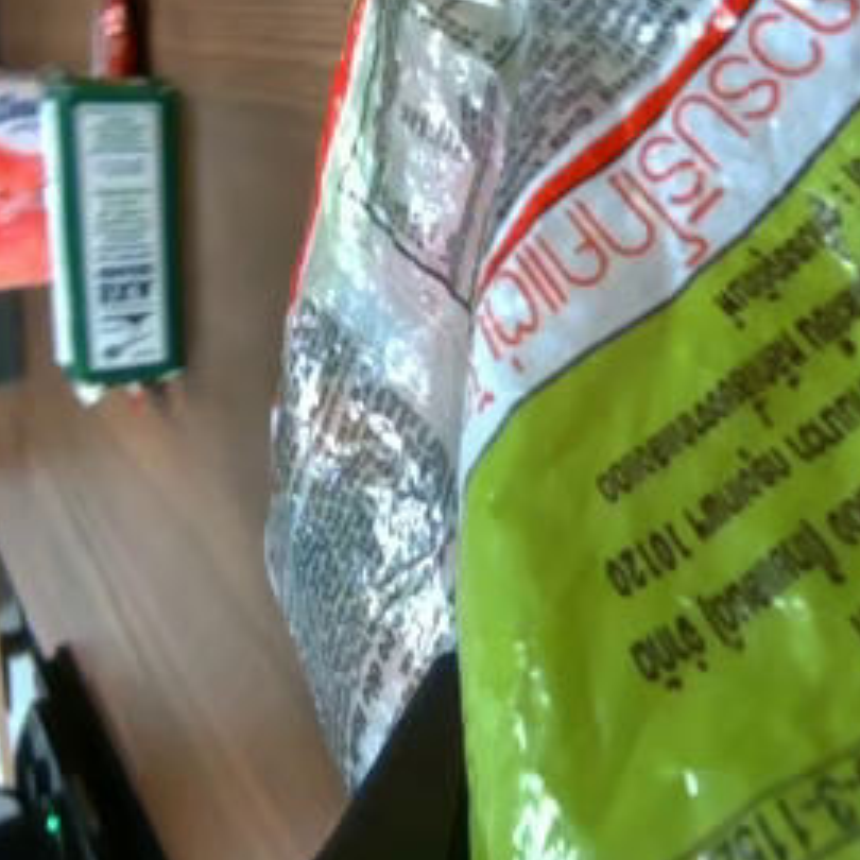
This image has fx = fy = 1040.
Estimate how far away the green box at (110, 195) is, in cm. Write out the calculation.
Real size ≈ 9.2 cm
Opposite edges: (106, 85), (119, 384)
Apparent size = √((119 − 106)² + (384 − 85)²) = 299 px
Depth = focal length × real size ÷ apparent size = 1040 × 9.2 ÷ 299 = 32.0 cm
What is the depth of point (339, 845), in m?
0.061
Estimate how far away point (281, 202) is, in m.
0.247
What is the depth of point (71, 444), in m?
0.509
